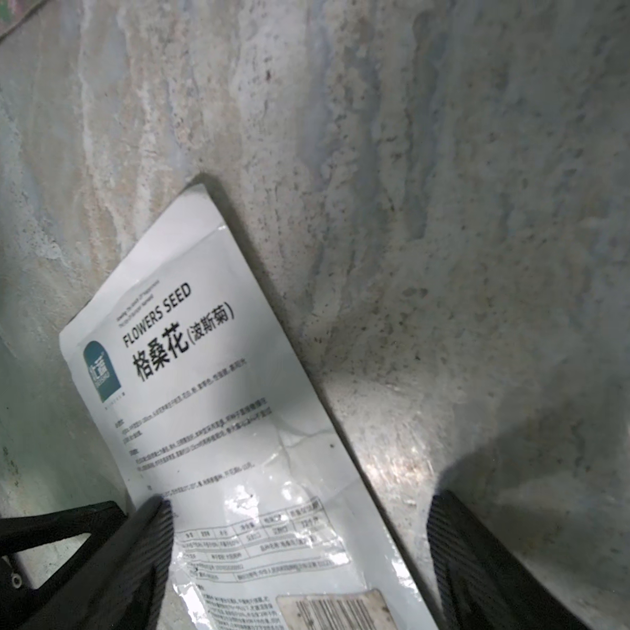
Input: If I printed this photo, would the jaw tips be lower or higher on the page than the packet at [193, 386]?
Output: Lower
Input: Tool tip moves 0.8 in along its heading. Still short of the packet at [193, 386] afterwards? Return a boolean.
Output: True
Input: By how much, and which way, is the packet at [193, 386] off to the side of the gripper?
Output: 36 mm left
